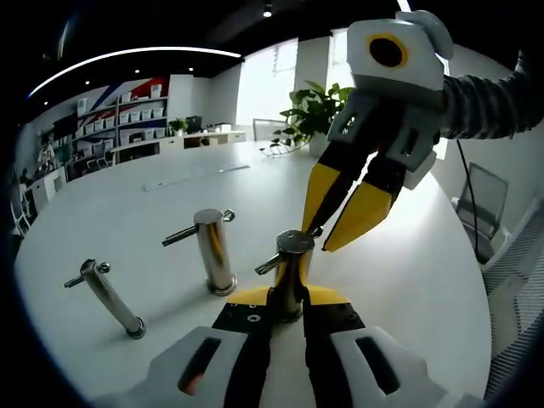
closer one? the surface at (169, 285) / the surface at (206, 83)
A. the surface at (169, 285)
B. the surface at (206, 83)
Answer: A
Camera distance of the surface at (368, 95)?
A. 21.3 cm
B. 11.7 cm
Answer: B
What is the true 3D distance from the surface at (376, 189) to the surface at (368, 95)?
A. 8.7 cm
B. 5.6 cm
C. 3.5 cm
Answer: A
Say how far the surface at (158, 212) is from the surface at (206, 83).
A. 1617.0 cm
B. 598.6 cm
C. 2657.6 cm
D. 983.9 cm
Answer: B
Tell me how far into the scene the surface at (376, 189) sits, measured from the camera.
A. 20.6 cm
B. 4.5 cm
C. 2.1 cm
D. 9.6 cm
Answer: D
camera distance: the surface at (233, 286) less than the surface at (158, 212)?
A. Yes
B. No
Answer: A
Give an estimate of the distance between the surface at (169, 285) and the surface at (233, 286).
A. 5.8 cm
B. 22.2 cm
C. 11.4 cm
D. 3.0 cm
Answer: A
